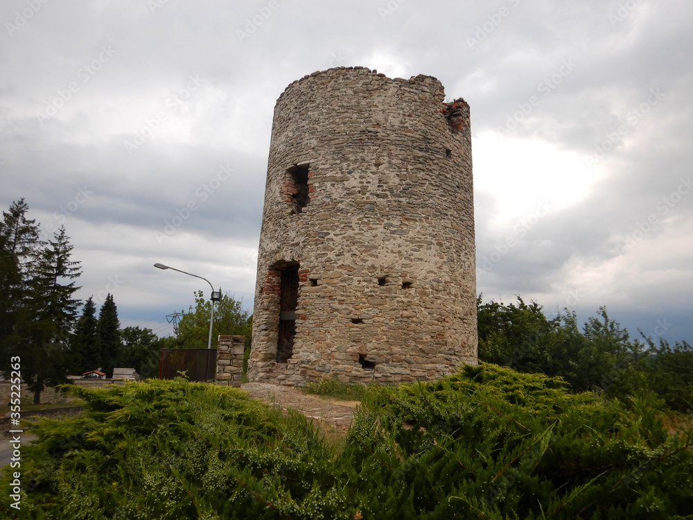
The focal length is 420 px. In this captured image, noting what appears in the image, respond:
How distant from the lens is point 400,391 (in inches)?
179

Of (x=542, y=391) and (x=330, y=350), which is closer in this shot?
(x=542, y=391)

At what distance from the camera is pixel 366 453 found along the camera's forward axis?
2.99 m

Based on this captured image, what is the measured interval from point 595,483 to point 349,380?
6657 mm

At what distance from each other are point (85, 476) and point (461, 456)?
9.54ft

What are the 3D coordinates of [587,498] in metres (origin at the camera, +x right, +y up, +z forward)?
(1.28, -1.27, 2.22)

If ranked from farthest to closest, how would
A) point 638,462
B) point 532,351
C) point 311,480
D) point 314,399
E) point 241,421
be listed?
1. point 532,351
2. point 314,399
3. point 241,421
4. point 311,480
5. point 638,462

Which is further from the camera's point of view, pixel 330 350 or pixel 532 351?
pixel 532 351

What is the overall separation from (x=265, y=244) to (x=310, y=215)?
1.70m

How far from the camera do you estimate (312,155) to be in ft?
34.0

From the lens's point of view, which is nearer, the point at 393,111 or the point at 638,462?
the point at 638,462

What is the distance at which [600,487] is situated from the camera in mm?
2227

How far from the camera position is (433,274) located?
9.70 metres

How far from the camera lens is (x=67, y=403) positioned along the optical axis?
1873cm

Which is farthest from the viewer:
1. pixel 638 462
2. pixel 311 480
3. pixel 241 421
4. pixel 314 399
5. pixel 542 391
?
pixel 314 399

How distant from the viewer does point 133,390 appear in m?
4.30

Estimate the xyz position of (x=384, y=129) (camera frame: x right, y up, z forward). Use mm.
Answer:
(935, 3174, 10117)

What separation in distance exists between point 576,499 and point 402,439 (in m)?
1.26

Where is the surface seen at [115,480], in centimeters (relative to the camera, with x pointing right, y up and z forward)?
(-191, -183, 345)

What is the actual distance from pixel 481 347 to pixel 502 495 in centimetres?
1240

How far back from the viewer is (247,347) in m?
24.7

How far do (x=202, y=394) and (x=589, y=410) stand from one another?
366cm

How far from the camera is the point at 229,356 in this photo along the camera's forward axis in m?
8.91
